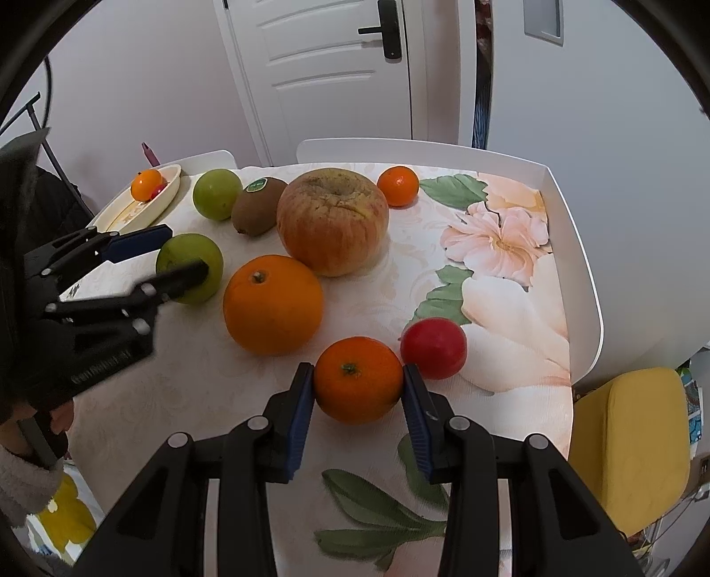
Between point (553, 124) and point (445, 258), how far is it (cm)? Digits only.
=> 23.8
Could you estimate how far point (174, 182) is from the camera (cm)? Digits only.
=> 28.9
What's the distance to point (445, 258) from the camera position (cm)? Digits only.
=> 18.1
What's the distance to point (192, 223) from the camera position (cm)? Digits only.
=> 25.9
I'm checking: point (364, 329) further than 22 centimeters from the camera?
=> nope
